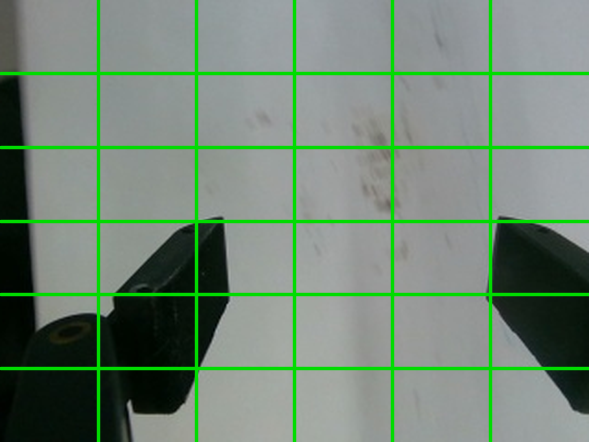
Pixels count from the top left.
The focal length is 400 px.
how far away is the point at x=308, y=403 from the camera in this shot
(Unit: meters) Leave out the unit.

0.257

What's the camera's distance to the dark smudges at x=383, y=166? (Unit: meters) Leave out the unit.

0.270

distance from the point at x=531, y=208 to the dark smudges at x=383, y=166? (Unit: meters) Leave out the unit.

0.105

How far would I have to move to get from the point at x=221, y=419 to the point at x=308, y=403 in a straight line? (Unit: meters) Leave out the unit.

0.056

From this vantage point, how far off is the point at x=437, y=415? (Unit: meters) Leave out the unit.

0.252

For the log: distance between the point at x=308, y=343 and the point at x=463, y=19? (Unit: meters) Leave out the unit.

0.252

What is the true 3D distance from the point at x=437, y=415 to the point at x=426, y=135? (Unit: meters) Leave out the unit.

0.186

